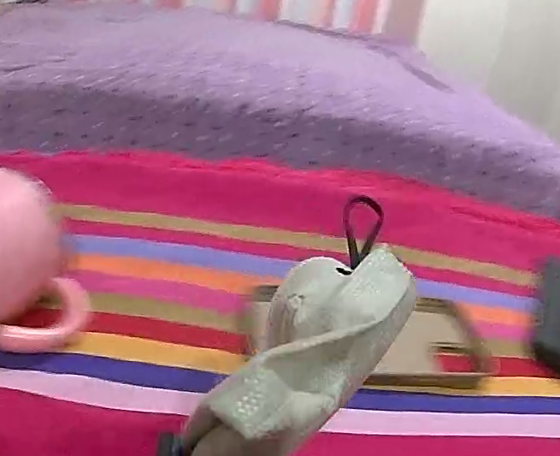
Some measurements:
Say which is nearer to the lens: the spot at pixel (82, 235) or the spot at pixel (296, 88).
The nearer one is the spot at pixel (82, 235).
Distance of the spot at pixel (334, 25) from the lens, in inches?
Estimated at 110.7 inches.
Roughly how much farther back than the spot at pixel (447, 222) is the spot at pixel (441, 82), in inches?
About 42.0 inches.
